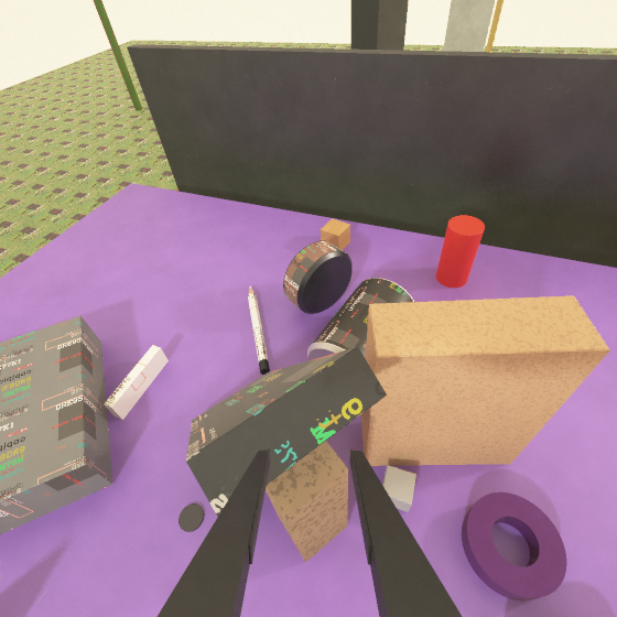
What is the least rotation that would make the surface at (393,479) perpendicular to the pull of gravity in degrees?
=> 0
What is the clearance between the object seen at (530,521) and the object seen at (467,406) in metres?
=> 0.028
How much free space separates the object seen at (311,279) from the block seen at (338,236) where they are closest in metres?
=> 0.060
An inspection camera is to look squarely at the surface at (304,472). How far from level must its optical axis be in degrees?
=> 90
